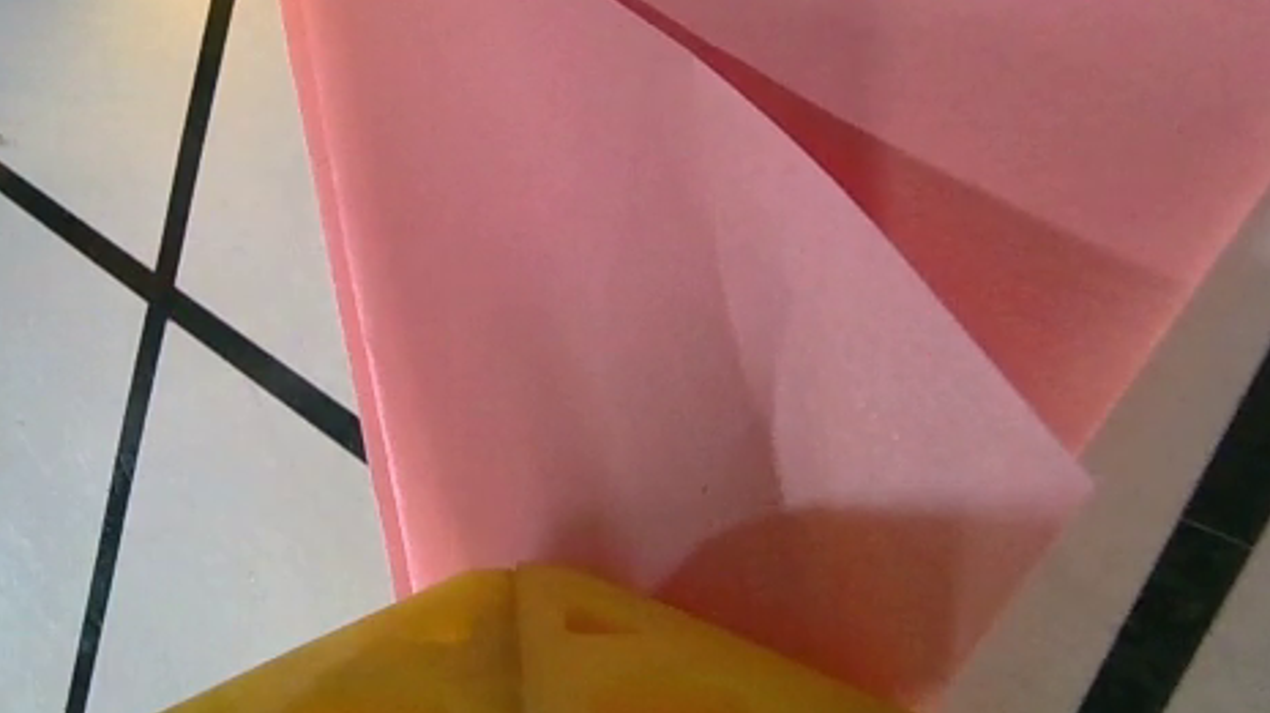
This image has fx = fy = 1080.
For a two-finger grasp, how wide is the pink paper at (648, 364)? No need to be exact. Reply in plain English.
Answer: From the image, the width of the pink paper at (648, 364) is estimated at 0.07 metres.
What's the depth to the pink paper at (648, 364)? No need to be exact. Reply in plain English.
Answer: The pink paper at (648, 364) sits 0.09 metres from the camera.
